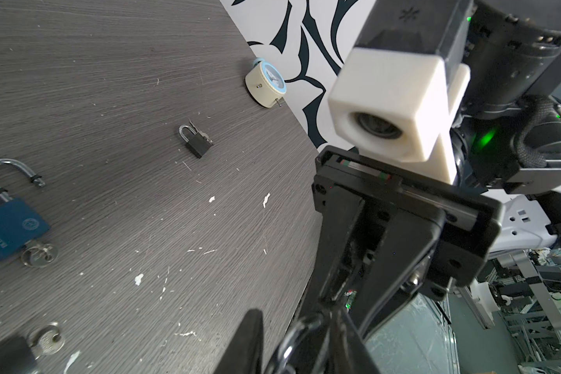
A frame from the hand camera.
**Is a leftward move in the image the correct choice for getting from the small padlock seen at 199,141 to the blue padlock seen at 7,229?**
yes

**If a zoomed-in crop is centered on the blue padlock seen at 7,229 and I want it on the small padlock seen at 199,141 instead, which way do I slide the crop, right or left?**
right

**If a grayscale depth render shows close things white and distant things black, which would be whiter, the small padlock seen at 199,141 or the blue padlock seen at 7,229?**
the blue padlock

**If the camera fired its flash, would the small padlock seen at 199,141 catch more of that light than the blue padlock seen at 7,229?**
no

